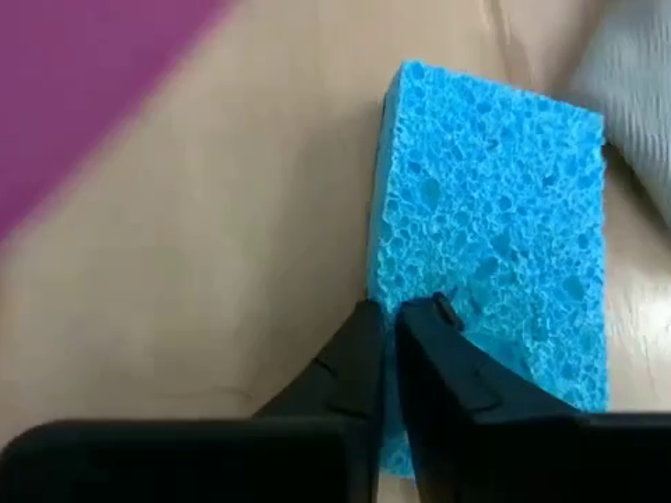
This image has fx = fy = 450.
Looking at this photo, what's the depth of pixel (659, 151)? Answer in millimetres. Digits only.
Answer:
138
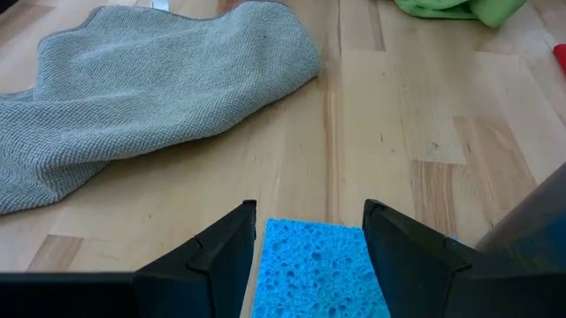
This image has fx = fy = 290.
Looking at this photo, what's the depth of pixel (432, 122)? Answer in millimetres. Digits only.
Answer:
220
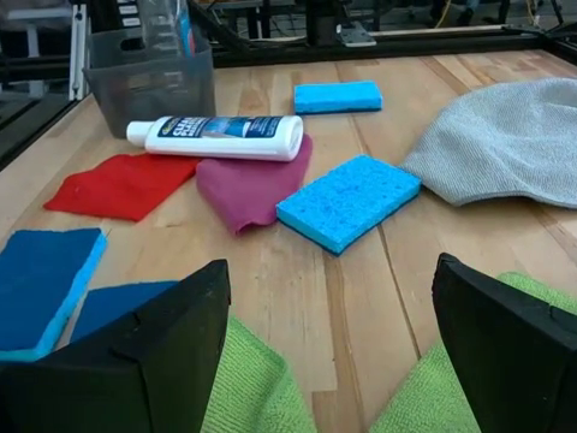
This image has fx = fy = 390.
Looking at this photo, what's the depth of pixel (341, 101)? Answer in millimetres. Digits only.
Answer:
467
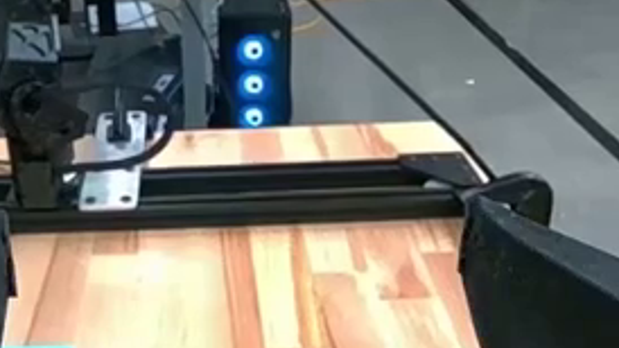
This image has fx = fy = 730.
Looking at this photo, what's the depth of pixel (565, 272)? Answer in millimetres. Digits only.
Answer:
89
